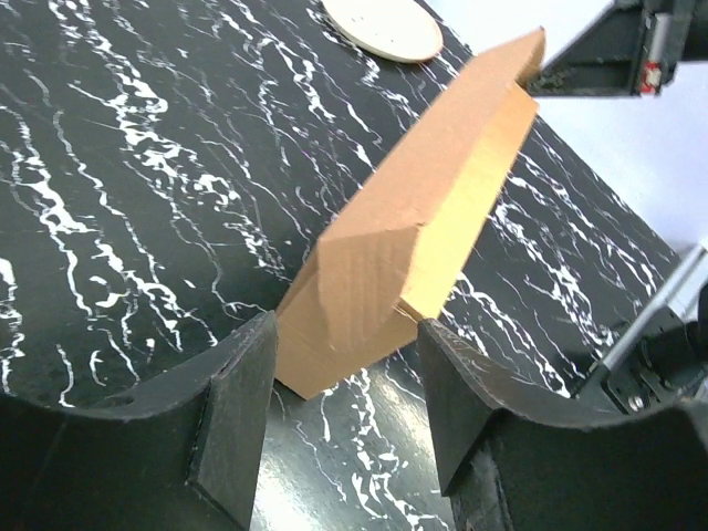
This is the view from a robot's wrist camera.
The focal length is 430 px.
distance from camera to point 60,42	450 millimeters.
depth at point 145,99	452 millimeters.
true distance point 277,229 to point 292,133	141 millimeters.
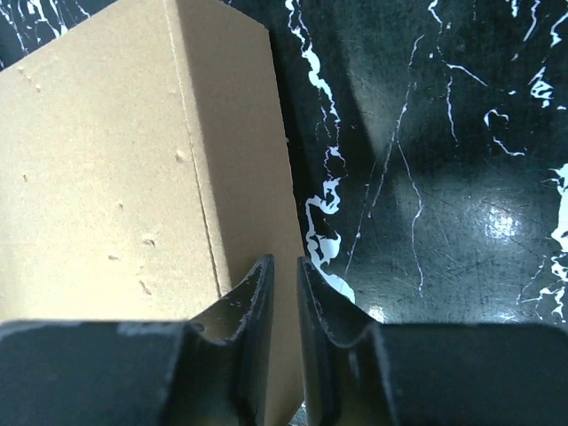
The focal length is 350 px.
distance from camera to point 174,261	142 millimeters.
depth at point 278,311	153 millimeters.
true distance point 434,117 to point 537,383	139 millimeters.
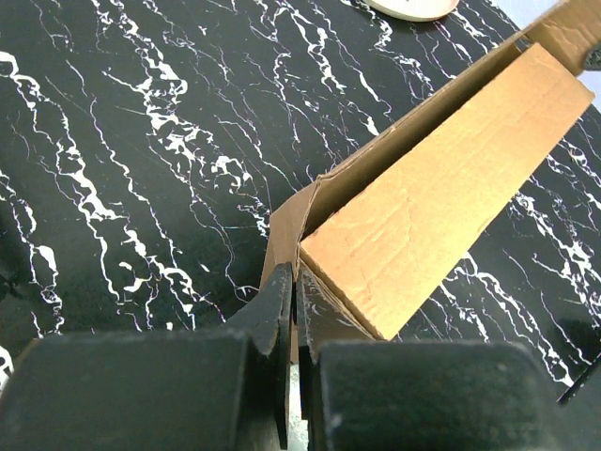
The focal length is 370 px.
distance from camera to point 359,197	190 millimeters.
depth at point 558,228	456 millimeters.
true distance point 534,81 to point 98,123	396 millimeters.
